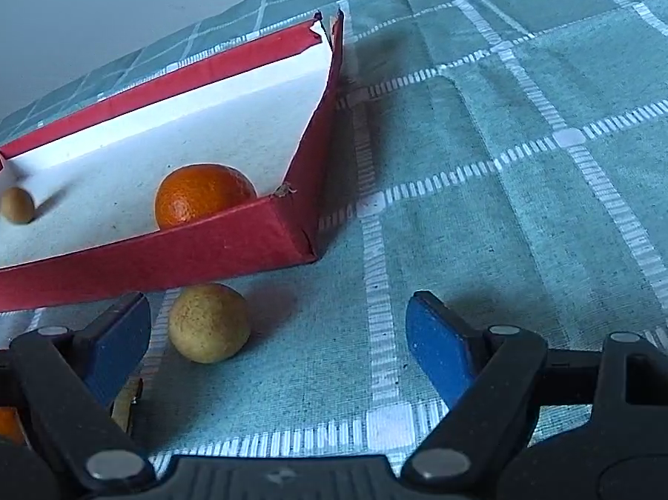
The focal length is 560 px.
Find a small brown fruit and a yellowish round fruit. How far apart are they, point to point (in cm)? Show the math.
Small brown fruit: at (18, 208), depth ≈ 36.3 cm
Yellowish round fruit: at (208, 315), depth ≈ 17.9 cm
Difference across the image ≈ 16.2 cm
Depth difference = 36.3 - 17.9 = 18.4 cm
Straight-line distance = √(difference across the image² + depth difference²) = √(16.2² + 18.4²) = 24.5 cm
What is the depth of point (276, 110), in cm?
33.9
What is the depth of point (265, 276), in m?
0.217
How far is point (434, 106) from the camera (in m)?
0.270
